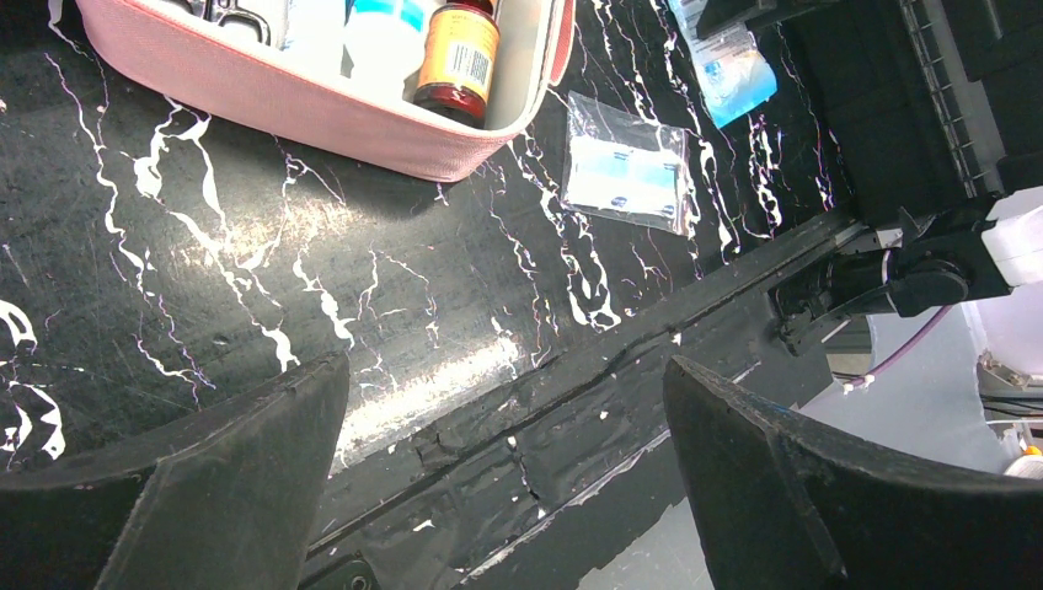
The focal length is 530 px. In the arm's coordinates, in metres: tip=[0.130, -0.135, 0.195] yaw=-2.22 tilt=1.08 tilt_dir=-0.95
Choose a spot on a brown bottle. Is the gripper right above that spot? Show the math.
Brown bottle: pixel (459, 63)
Going straight down, the gripper lands at: (349, 363)
Error right in the picture ≈ 0.042 m
Error up in the picture ≈ 0.171 m
Picture right, in the arm's axes = (cos(yaw), sin(yaw)) = (cos(-2.22), sin(-2.22)) = (-0.605, -0.797)
Picture up, in the arm's axes = (-sin(yaw), cos(yaw)) = (0.797, -0.605)
Move = error right · picture right + error up · picture up = 0.042 · (-0.605, -0.797) + 0.171 · (0.797, -0.605) = (0.111, -0.137) m
Goal = tip + move = (0.130, -0.135) + (0.111, -0.137) = (0.241, -0.272) m
Distance to move = √(0.111² + (-0.137)²) = 0.176 m
Lined up (within 0.02 m)? 0.176 ≥ 0.02, so no
